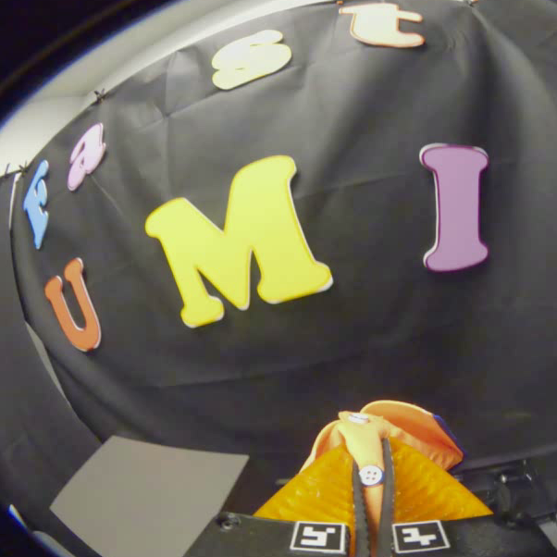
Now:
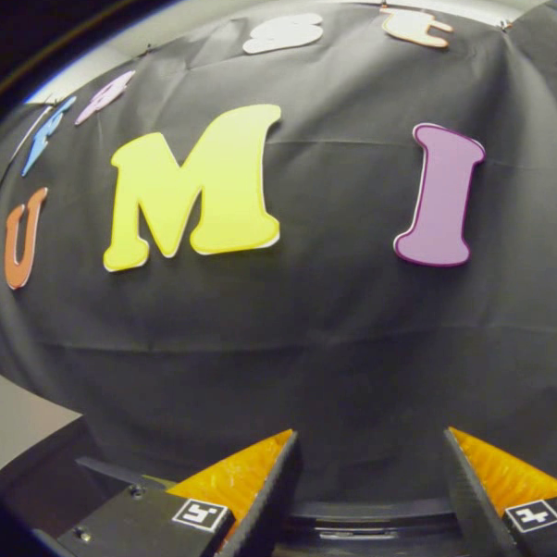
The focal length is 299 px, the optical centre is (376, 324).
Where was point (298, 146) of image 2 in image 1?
[323, 195]
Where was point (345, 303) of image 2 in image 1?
[395, 312]
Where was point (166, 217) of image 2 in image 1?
[228, 277]
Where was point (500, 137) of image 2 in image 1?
[498, 135]
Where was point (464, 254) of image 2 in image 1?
[484, 253]
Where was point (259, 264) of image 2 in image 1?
[319, 296]
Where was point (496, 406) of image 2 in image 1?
[526, 371]
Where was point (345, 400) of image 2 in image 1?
[408, 381]
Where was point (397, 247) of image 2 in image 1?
[427, 263]
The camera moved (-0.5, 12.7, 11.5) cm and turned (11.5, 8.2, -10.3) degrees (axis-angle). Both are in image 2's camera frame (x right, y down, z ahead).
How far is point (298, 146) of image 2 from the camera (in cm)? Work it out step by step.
In image 1: (323, 195)
Lens distortion: too large to triangulate
Estimated depth ≈ 36.7 cm
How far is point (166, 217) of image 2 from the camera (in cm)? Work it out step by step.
In image 1: (228, 277)
Lens distortion: too large to triangulate
Estimated depth ≈ 36.0 cm
